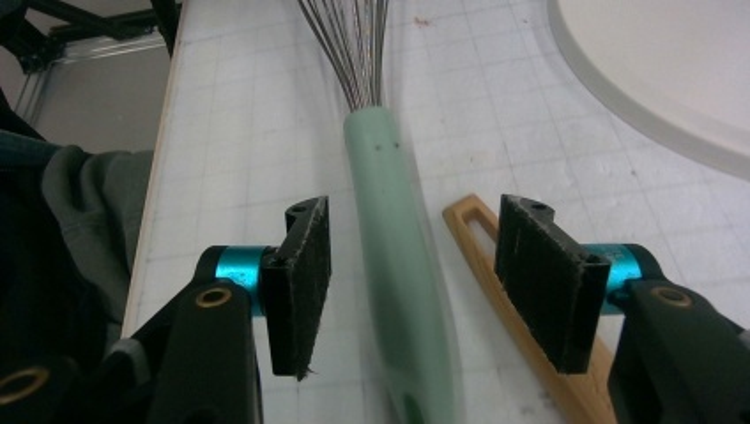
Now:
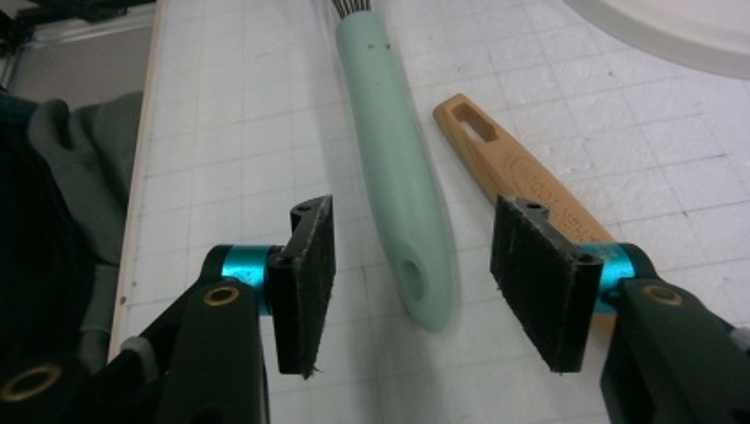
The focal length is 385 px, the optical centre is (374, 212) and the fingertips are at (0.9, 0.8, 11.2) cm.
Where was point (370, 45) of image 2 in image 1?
[378, 145]
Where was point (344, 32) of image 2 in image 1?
[352, 126]
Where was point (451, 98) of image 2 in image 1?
[462, 199]
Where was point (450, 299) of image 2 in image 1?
out of view
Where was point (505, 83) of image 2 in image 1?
[519, 178]
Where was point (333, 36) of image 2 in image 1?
[342, 121]
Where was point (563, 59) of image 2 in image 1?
[582, 153]
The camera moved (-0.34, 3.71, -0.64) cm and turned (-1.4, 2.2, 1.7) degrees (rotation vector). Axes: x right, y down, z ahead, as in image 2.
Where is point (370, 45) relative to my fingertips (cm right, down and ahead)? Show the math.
Same point in image 1: (378, 145)
Lens distortion: small
With the camera's turn undone = (378, 145) rotated by (1.4, -2.2, -1.7) degrees = (361, 135)
Parallax in y = 135 - 45 = 90 px
Pixels from centre = 135 - 212 = -77 px
Depth = (focal length × move down - pixels from centre × move ahead) / parallax = (385 × 3.71 - (-77) × (-0.64)) / 90 = (1428.35 - 49.28) / 90 = 1379.07 / 90 = 15.3 cm
Right of the camera = (x - centre x) × depth / focal length = (370 - 374) × 15.3 / 385 = -0.2 cm
Down from the camera = (y - centre y) × depth / focal length = (45 - 212) × 15.3 / 385 = -6.6 cm
Offset = (right, down, depth) - fingertips = (-0.2, -6.6, 15.3) - (0.9, 0.8, 11.2) = (-1.1, -7.4, 4.1) cm
Would the fingertips close on that exact spot? no
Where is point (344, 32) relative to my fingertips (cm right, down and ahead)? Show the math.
Same point in image 1: (352, 126)
Lens distortion: small
With the camera's turn undone = (352, 126) rotated by (1.4, -2.2, -1.7) degrees = (334, 117)
Parallax in y = 117 - 32 = 85 px
Pixels from centre = 117 - 212 = -95 px
Depth = (focal length × move down - pixels from centre × move ahead) / parallax = (385 × 3.71 - (-95) × (-0.64)) / 85 = (1428.35 - 60.8) / 85 = 1367.55 / 85 = 16.1 cm
Right of the camera = (x - centre x) × depth / focal length = (344 - 374) × 16.1 / 385 = -1.3 cm
Down from the camera = (y - centre y) × depth / focal length = (32 - 212) × 16.1 / 385 = -7.5 cm
Offset = (right, down, depth) - fingertips = (-1.3, -7.5, 16.1) - (0.9, 0.8, 11.2) = (-2.2, -8.3, 4.9) cm
Would the fingertips close on that exact spot? no
